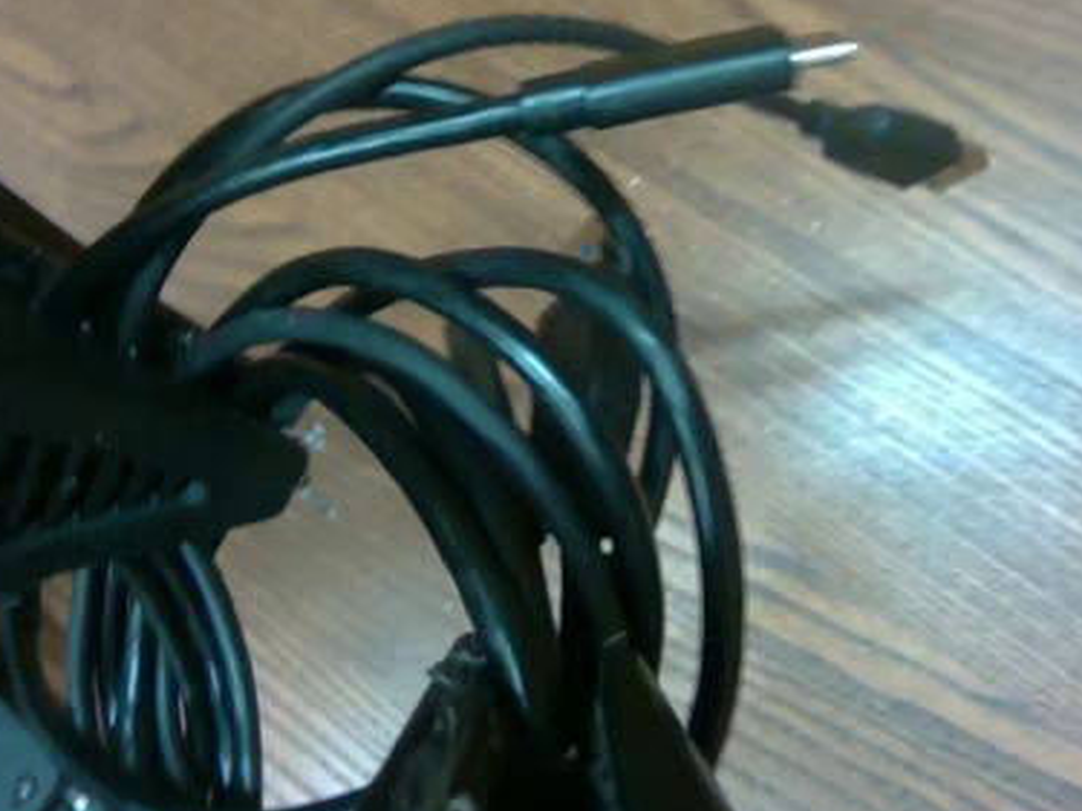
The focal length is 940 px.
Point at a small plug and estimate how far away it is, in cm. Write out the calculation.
Pixel: (890, 145)
Opposite edges: (800, 117), (963, 167)
Size in the image = sqrt((963 - 800)^2 + (167 - 117)^2) = 170 px
Actual size ≈ 5.5 cm
Depth = focal length * actual size / size in the image = 940 * 5.5 / 170 = 30.4 cm
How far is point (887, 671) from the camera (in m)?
0.29
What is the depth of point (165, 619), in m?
0.14
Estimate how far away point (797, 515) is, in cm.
30.0
